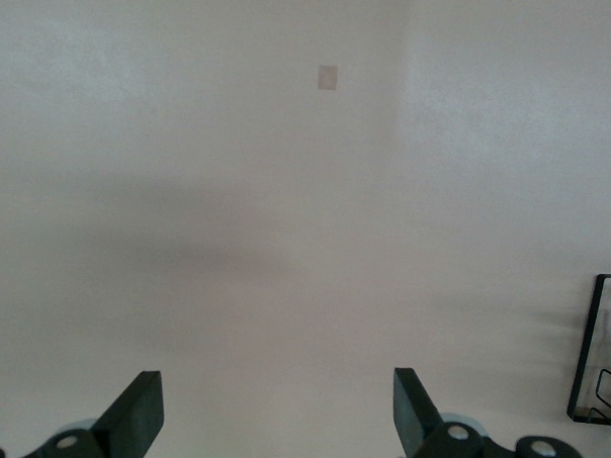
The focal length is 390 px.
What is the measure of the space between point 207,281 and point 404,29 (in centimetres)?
42.4

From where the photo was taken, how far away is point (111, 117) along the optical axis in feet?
1.709

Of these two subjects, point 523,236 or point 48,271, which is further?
point 48,271

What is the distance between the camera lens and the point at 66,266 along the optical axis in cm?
57.1

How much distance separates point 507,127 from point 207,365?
0.537 m

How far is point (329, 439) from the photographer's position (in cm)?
61.2

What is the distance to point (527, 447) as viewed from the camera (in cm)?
9.6

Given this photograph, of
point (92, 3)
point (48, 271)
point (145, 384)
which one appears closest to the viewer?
point (145, 384)

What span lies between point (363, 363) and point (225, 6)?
1.710 ft

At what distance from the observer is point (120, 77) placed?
0.509 m

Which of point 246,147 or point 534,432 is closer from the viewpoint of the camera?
point 246,147

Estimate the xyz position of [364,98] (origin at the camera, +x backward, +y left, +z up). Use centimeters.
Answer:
(-50.1, -7.6, 16.7)

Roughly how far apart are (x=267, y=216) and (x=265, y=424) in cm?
33.1

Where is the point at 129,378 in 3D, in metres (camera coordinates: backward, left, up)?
(-0.606, 0.274, -0.233)

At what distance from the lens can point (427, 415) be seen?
0.377 feet

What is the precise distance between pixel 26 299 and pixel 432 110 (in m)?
0.643

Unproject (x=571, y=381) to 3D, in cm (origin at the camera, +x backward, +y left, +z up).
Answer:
(-57.2, -39.0, -22.5)

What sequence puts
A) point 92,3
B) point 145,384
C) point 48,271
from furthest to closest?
1. point 48,271
2. point 92,3
3. point 145,384

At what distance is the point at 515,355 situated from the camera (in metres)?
0.567

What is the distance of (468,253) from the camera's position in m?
0.538

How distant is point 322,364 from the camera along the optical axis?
585mm

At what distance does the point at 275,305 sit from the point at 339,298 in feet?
0.304
